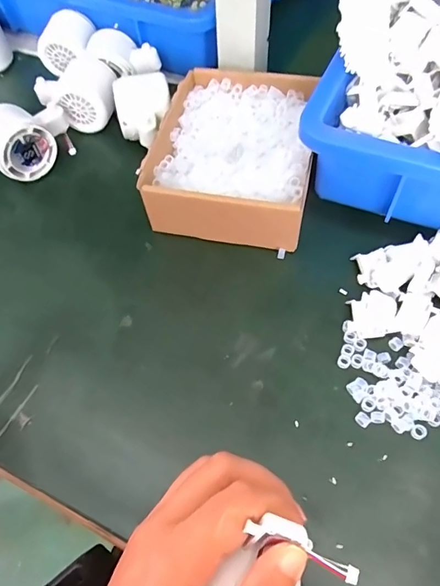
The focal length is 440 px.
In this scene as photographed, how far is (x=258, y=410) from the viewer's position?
11.87 inches

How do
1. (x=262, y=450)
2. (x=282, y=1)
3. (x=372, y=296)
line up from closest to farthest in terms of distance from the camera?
(x=262, y=450) → (x=372, y=296) → (x=282, y=1)

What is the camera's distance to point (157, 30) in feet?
1.584

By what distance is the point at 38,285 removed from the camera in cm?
37.2

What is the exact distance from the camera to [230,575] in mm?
194

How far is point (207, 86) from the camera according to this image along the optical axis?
429 mm

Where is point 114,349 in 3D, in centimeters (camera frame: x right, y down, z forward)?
(-8.0, 4.3, 33.3)

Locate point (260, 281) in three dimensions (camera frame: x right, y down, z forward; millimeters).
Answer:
(34, -9, 364)

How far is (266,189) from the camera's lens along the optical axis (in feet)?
1.173

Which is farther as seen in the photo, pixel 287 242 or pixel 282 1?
pixel 282 1

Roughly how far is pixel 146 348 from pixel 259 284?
10.5cm

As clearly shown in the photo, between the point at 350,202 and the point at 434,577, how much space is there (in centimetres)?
26.7

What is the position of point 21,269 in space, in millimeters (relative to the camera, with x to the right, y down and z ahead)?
(-173, -20, 383)

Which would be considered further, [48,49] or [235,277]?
[48,49]

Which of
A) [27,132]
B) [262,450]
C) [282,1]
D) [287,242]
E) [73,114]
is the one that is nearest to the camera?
[262,450]

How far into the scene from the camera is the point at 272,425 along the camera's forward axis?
295 millimetres

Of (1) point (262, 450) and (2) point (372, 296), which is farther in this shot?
(2) point (372, 296)

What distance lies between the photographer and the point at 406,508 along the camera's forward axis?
0.268 meters

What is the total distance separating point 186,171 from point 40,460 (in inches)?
9.88

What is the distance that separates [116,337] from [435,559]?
0.251 m

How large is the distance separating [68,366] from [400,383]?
0.779ft

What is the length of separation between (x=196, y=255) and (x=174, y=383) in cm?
11.7

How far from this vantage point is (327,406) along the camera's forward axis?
30.0 centimetres
